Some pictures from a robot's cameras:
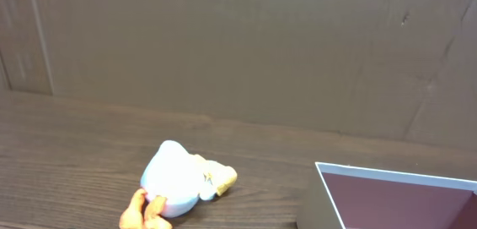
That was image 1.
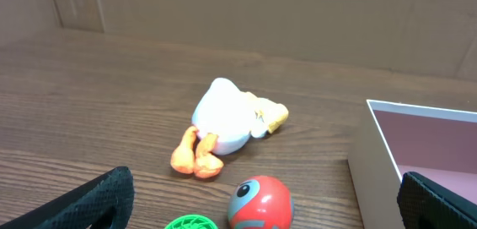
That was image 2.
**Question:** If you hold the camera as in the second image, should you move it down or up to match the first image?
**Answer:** Up

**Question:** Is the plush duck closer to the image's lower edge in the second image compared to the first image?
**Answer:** No

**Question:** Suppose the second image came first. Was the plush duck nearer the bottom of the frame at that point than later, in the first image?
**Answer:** No

